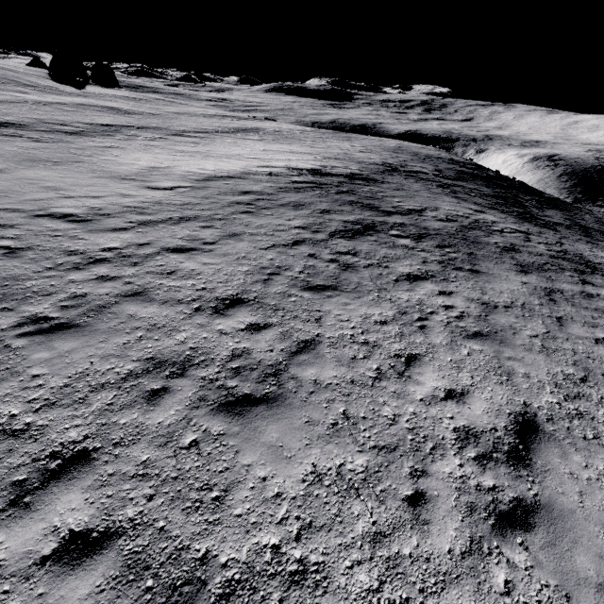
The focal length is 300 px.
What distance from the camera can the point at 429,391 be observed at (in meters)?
5.60

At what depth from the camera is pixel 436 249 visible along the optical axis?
11.9 meters

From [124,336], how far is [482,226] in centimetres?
1765

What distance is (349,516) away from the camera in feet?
12.3

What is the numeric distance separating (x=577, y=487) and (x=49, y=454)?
7.39 m

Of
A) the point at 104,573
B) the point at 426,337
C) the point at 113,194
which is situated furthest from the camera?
the point at 113,194

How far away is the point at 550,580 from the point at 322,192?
15714 mm

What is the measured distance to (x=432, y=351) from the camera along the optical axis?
6.58 m

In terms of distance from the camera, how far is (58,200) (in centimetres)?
1130

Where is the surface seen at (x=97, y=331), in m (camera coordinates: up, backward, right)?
(-0.58, -5.90, -3.99)

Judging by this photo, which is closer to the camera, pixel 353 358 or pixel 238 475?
pixel 238 475

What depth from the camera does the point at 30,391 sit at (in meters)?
4.69

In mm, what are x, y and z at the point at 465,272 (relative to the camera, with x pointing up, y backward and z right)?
(1027, -10430, 5655)

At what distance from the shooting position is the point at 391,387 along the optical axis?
18.2ft

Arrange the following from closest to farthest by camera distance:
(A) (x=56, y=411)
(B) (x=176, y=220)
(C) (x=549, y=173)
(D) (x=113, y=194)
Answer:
(A) (x=56, y=411)
(B) (x=176, y=220)
(D) (x=113, y=194)
(C) (x=549, y=173)

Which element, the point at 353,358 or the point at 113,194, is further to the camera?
the point at 113,194

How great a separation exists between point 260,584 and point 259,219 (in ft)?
35.2

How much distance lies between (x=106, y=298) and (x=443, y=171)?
31116 mm

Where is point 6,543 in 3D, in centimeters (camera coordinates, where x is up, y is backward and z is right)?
(-255, -320, -313)

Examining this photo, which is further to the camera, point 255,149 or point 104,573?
point 255,149

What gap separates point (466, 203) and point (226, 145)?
19170 millimetres

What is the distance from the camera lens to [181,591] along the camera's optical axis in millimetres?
3033

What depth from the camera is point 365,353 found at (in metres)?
6.25
